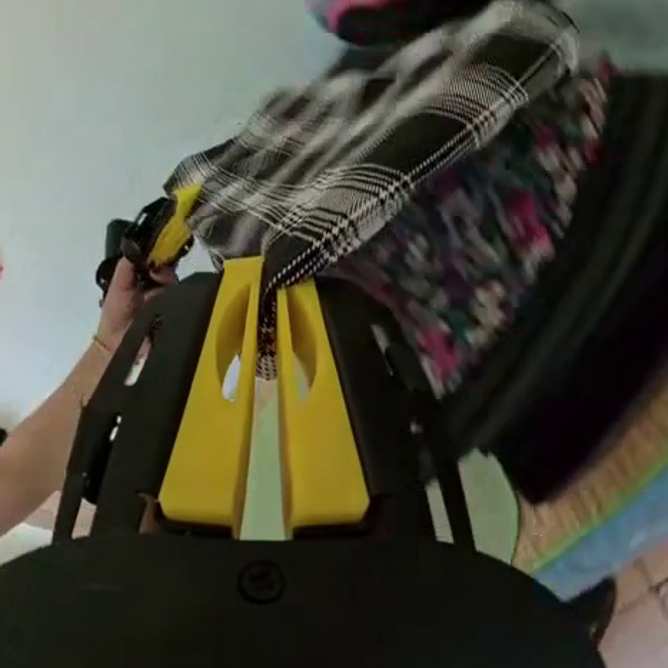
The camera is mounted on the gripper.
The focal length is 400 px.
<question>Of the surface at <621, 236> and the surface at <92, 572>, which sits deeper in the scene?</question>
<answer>the surface at <621, 236></answer>
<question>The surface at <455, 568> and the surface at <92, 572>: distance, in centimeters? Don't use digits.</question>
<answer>five centimetres</answer>
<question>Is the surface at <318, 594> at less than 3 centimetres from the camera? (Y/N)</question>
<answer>N</answer>
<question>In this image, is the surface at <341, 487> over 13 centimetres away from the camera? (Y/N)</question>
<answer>N</answer>
